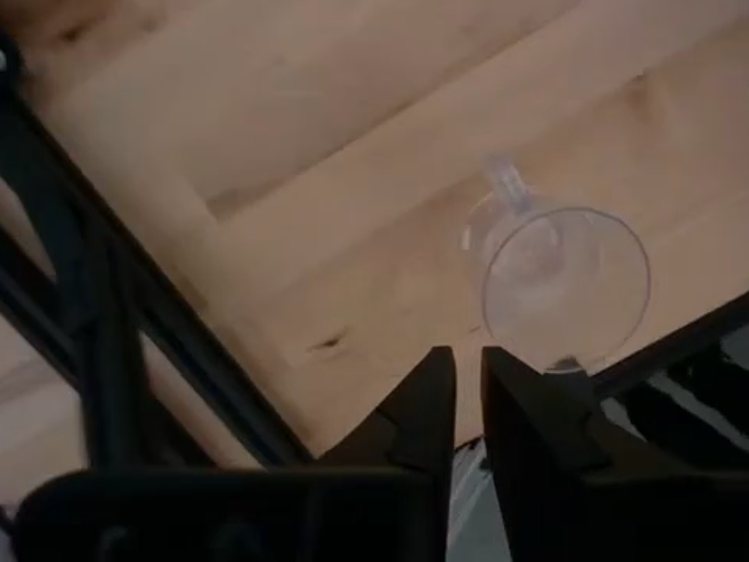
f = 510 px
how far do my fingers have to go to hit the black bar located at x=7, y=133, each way Left 211 mm, up 42 mm, forward 155 mm
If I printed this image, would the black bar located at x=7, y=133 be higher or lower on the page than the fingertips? Higher
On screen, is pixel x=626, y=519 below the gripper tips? Yes
